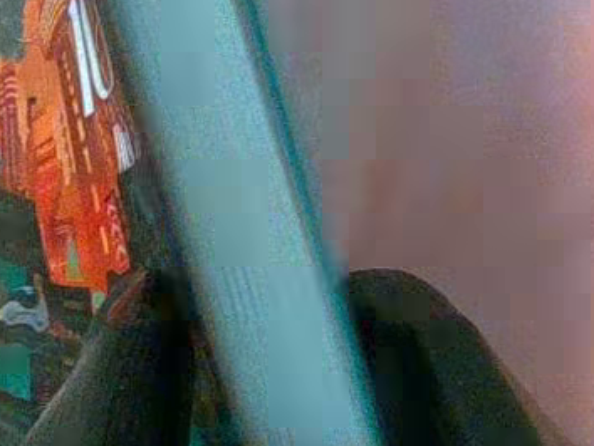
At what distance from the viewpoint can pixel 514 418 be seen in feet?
0.22

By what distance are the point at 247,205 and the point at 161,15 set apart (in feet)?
0.08

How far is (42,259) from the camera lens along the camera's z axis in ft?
0.47

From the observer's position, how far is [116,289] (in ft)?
0.32

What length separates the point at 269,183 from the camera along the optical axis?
77 mm

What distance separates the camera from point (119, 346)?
2.81 inches

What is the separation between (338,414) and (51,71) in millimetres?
100

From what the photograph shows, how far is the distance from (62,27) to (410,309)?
0.09 metres

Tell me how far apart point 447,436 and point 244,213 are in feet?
0.10

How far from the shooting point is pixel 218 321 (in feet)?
0.26

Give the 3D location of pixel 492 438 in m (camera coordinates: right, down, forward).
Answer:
(0.018, 0.020, 0.064)

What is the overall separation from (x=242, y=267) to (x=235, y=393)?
0.01 m

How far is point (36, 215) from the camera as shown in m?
0.15

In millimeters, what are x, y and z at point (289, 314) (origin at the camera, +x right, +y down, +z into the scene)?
(-1, 10, 75)

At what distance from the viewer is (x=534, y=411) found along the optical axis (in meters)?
0.07

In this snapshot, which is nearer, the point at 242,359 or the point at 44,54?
the point at 242,359

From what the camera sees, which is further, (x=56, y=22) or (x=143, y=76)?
(x=56, y=22)

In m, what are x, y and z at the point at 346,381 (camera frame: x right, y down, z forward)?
(0.005, 0.017, 0.072)

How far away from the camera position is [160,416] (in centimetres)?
6.5

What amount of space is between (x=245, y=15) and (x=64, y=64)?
6.6 cm
